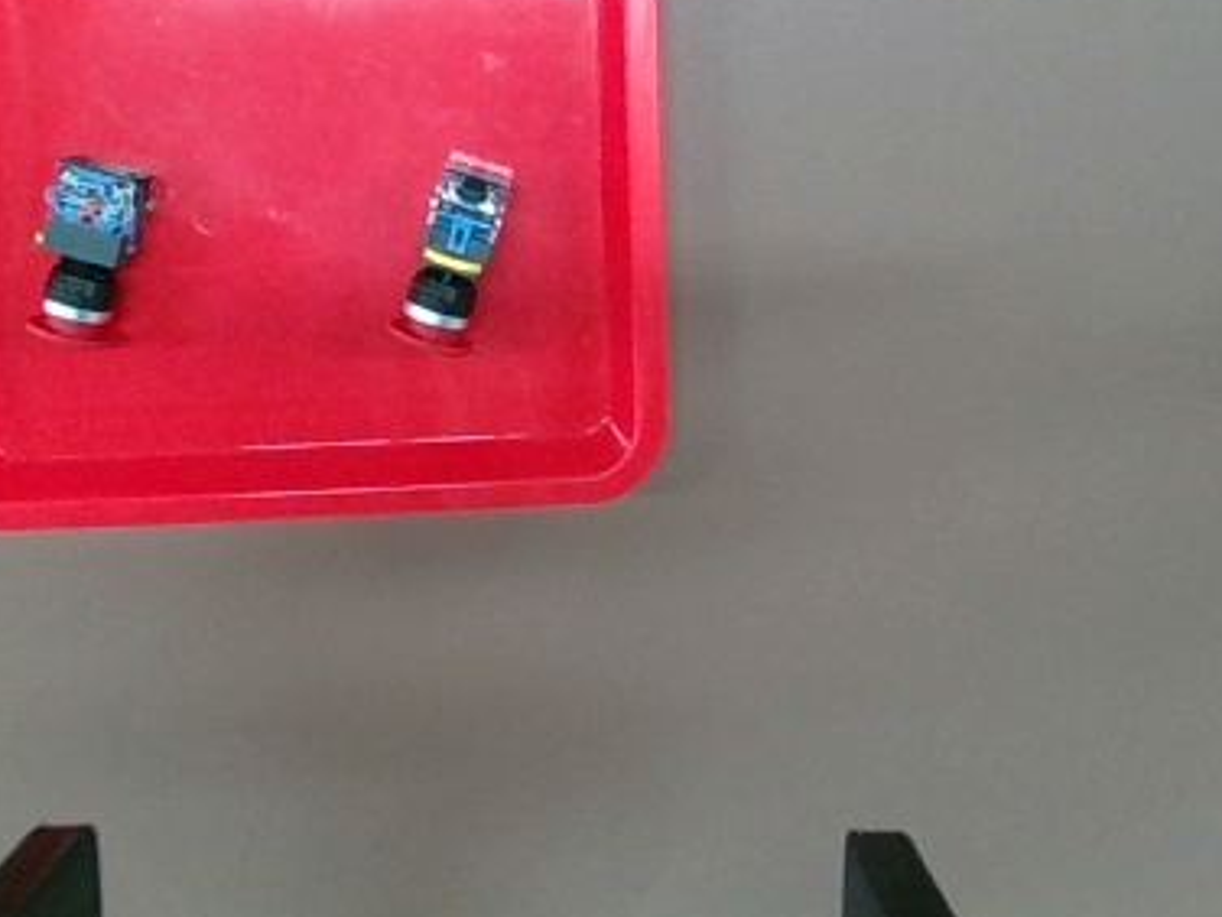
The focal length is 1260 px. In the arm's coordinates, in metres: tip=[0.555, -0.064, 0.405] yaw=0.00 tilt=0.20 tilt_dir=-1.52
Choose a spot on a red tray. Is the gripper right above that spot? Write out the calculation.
Red tray: pixel (281, 50)
Going straight down, the gripper lands at: (519, 254)
Offset right in the picture ≈ -0.098 m
Offset up in the picture ≈ 0.091 m
Picture right, in the arm's axes = (cos(yaw), sin(yaw)) = (cos(0.00), sin(0.00)) = (1.000, 0.000)
Picture up, in the arm's axes = (-sin(yaw), cos(yaw)) = (0.000, 1.000)
Move = offset right × picture right + offset up × picture up = -0.098 × (1.000, 0.000) + 0.091 × (0.000, 1.000) = (-0.098, 0.091) m
Goal = tip + move = (0.555, -0.064) + (-0.098, 0.091) = (0.457, 0.027) m
Distance to move = √((-0.098)² + 0.091²) = 0.134 m
Lined up (within 0.02 m)? 0.134 ≥ 0.02, so no
